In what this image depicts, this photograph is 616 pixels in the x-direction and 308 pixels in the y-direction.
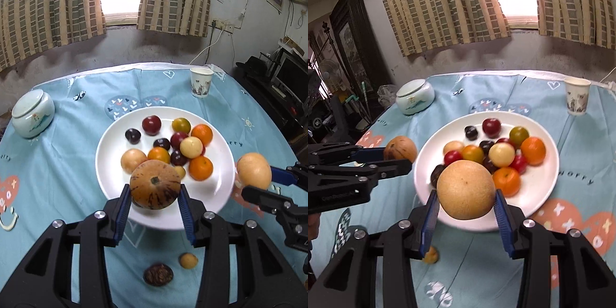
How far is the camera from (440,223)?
23.5 cm

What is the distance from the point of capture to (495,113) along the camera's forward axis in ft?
1.109

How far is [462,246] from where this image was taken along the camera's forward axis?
0.204 m

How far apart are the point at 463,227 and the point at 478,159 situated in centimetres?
11.6

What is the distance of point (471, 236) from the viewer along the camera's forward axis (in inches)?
8.26

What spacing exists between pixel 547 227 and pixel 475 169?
0.535 ft

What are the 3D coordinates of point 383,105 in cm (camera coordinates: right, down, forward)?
(-69.0, -41.9, 122.1)

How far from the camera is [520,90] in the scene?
1.397 feet

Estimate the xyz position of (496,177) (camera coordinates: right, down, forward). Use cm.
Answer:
(5.0, 3.4, 22.6)

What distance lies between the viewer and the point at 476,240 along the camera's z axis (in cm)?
20.4

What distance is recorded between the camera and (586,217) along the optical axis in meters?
0.168

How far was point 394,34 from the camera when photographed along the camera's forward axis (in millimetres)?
1025

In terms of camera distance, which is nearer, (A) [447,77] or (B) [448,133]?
(B) [448,133]

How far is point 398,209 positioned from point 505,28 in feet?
3.329

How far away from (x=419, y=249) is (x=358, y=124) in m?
2.756

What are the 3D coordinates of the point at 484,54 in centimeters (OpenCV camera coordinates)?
(14.8, -68.4, 93.5)

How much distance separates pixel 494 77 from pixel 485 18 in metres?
0.491

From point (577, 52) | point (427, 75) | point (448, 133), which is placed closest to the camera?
point (448, 133)

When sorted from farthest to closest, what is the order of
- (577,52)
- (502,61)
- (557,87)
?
(502,61), (577,52), (557,87)

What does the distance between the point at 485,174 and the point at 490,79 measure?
50.3cm

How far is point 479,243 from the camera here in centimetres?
19.9

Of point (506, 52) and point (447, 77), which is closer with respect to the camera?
point (447, 77)

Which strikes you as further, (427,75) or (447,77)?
(427,75)
